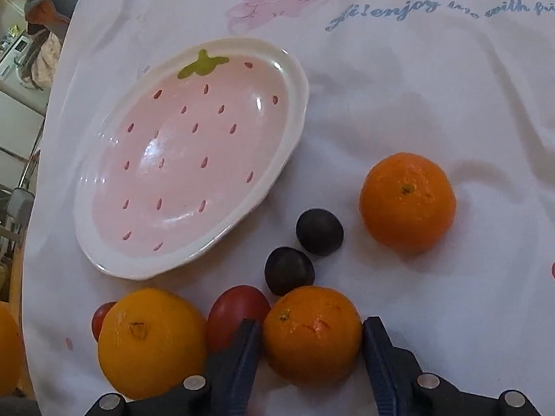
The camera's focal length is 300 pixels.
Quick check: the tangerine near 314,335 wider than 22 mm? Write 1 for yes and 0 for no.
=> 1
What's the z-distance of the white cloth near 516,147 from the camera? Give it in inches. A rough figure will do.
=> 5 in.
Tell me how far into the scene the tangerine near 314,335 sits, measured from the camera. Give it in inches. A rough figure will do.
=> 4 in.
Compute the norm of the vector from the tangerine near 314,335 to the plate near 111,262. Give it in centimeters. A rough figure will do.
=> 14 cm.
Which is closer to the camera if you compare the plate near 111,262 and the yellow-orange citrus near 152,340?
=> The yellow-orange citrus.
